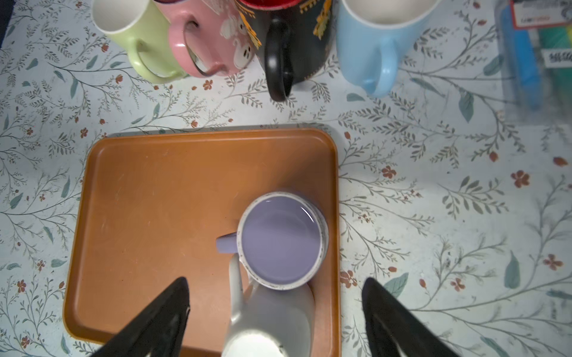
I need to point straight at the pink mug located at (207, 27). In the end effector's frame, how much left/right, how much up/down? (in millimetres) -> Left by 70 millimetres / up by 122 millimetres
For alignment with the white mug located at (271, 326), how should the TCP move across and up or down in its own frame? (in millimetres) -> Left by 2 millimetres / down by 73 millimetres
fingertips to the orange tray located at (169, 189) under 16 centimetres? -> No
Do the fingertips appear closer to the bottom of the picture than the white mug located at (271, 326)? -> No
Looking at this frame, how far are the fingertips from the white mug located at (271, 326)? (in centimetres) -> 7.6 centimetres
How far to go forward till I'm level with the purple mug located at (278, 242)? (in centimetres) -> 6.2 centimetres
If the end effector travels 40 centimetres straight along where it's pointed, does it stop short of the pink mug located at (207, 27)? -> No
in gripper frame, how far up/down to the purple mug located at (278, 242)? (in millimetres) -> Down by 34 millimetres
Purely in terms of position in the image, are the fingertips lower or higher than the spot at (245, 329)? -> Higher
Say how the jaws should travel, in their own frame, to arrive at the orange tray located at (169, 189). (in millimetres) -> Left by 149 millimetres / down by 61 millimetres / forward by 189 millimetres
